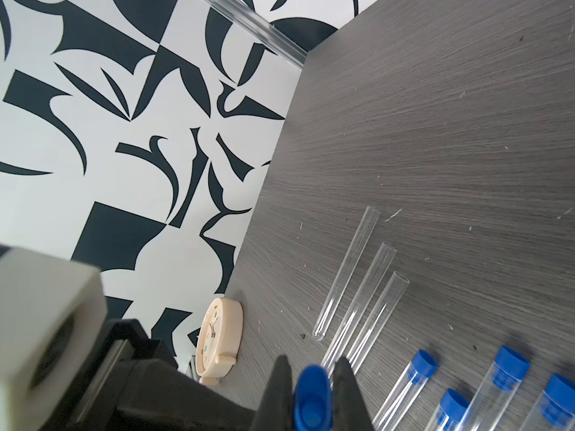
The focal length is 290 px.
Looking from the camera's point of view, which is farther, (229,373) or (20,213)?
(20,213)

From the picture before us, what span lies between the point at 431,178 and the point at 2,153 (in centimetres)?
69.9

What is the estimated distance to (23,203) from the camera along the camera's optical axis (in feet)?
1.925

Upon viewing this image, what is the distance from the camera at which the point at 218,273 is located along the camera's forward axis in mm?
735

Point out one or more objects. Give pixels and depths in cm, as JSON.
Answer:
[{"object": "blue stopper", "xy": [312, 402], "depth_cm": 7.3}]

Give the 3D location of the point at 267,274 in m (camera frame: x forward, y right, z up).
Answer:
(0.529, -0.032, -0.096)

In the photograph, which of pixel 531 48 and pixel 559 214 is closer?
pixel 559 214

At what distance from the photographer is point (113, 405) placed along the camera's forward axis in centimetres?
12.6

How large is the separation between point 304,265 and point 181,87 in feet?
1.556

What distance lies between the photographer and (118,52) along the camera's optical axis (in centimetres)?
61.1

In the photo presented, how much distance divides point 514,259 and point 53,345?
0.231 m

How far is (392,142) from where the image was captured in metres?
0.331

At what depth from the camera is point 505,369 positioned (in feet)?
0.520

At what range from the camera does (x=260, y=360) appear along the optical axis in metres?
0.456

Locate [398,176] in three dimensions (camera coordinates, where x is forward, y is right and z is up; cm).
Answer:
(30.4, 12.1, 4.0)

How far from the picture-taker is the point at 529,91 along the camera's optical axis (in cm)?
20.1

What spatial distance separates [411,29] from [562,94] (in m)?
0.239

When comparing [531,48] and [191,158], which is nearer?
[531,48]
